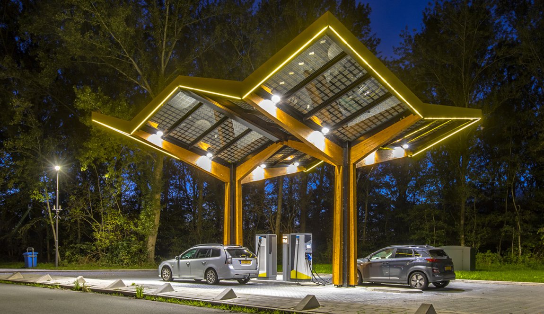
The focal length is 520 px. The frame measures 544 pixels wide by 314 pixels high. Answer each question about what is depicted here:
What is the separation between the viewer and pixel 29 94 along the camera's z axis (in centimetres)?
3328

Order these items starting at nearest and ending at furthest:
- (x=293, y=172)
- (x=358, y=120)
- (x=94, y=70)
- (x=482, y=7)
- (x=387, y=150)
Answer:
(x=358, y=120), (x=387, y=150), (x=293, y=172), (x=482, y=7), (x=94, y=70)

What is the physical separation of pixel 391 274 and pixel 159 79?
19.3 metres

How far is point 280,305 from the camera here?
36.3 feet

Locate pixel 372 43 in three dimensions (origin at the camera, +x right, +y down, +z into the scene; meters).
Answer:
(6.67, -7.56, 34.34)

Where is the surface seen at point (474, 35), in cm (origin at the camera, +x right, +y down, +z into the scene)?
(1221, -733, 3106)

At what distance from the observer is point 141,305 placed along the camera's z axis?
11.7m

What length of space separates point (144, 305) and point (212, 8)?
78.5 ft

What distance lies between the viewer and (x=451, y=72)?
31984 millimetres

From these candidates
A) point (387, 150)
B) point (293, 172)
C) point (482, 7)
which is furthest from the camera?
point (482, 7)

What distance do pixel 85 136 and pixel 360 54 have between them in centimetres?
2839

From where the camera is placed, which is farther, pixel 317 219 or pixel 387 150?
pixel 317 219

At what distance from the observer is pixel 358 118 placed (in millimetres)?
16062

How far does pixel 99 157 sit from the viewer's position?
3109 cm

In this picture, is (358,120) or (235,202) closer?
(358,120)

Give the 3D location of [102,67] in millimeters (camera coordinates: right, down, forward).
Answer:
(-10702, -5672, 32531)

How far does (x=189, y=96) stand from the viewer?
55.4 ft

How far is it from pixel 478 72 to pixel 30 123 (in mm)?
28718

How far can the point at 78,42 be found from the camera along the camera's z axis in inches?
1132

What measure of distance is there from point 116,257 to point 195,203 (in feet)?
36.5

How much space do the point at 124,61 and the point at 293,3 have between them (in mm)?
11545

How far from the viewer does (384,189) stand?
135 feet

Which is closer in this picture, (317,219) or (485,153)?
(485,153)
